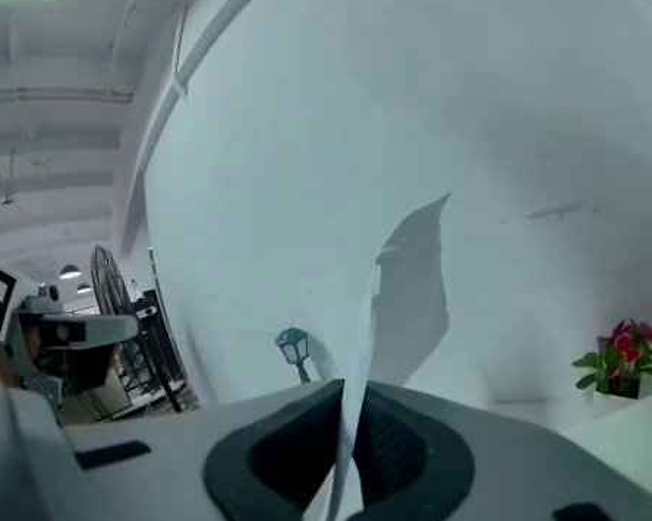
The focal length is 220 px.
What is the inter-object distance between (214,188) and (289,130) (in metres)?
0.403

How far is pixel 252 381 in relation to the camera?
782 millimetres

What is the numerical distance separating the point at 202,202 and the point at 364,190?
0.710 m

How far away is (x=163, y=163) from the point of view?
1.167m

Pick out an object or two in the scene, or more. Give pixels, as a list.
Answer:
- sheet [380,305]

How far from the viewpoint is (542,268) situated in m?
0.229

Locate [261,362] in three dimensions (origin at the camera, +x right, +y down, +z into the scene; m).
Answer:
(-0.227, 0.347, 0.706)

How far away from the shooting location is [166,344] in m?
2.502

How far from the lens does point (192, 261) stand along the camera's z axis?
38.08 inches

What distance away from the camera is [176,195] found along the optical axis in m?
1.024

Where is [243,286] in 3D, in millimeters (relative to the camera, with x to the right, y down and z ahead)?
(-266, 80, 696)

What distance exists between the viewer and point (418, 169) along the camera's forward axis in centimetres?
33.1

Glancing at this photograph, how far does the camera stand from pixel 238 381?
2.861 ft

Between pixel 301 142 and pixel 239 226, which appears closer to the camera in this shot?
pixel 301 142

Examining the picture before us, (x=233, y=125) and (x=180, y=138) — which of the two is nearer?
(x=233, y=125)

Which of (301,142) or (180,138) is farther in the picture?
(180,138)

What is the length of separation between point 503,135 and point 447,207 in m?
0.140

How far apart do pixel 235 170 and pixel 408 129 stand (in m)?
0.531
